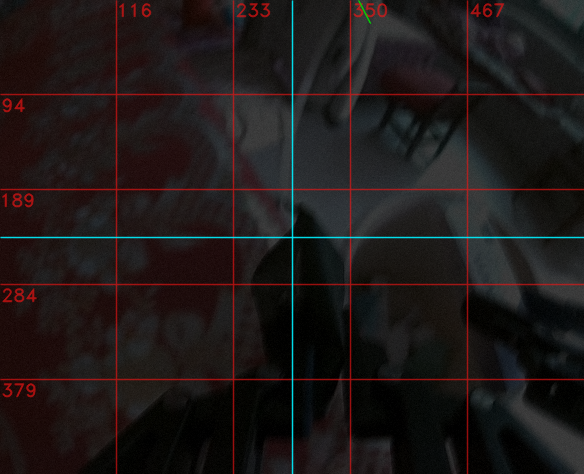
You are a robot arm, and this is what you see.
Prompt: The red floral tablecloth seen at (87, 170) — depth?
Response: 21.6 cm

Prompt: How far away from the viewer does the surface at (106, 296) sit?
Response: 17.1 cm

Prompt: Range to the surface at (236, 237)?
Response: 20.6 cm

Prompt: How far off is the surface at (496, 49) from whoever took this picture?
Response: 154.9 cm

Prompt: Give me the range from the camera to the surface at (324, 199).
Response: 117.7 cm

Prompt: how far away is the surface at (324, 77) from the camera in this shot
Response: 66.7 cm

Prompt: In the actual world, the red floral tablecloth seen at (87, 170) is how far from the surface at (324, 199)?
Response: 101.4 cm

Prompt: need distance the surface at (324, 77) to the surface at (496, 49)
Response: 198.4 cm

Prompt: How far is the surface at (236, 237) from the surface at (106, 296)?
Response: 10.2 cm

